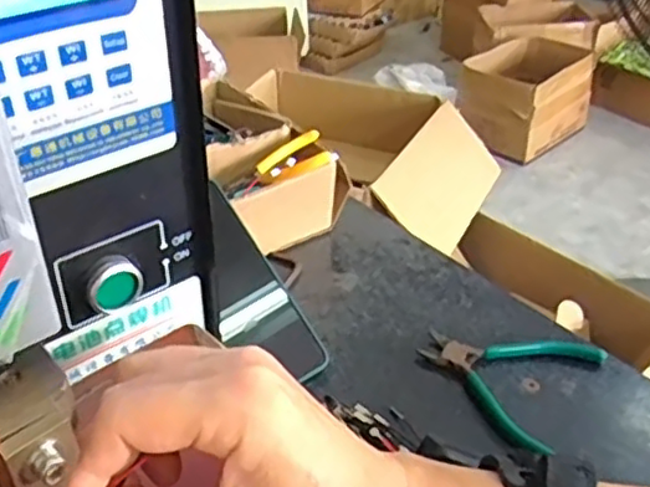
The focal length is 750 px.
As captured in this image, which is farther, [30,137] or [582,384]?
[582,384]

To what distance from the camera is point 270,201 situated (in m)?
0.64

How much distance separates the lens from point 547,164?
263.9 centimetres

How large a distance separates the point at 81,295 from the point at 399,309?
0.28m

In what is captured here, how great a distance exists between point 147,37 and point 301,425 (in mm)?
197

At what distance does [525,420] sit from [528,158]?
2.28 meters

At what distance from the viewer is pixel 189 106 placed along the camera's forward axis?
14.38 inches

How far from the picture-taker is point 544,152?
271.3cm

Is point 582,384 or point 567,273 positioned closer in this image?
point 582,384

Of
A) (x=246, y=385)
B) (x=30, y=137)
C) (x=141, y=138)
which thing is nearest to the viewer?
(x=246, y=385)

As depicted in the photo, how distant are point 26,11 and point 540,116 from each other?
8.138 feet

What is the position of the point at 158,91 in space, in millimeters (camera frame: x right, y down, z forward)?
(-80, -73, 355)

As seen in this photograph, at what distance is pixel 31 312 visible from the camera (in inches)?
8.33

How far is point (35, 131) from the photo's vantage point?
0.32 meters

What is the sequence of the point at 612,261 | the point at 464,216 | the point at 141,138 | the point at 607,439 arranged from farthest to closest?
the point at 612,261
the point at 464,216
the point at 607,439
the point at 141,138

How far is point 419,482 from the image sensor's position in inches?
10.36

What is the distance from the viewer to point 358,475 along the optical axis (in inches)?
9.63

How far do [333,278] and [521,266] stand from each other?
671 millimetres

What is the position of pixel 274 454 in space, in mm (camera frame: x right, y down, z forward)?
(-15, 64, 225)

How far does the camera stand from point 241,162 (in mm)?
652

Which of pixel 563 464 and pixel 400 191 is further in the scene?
pixel 400 191

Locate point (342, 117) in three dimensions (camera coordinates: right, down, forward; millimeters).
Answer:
(35, -251, 1486)

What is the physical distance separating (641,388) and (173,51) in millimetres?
394
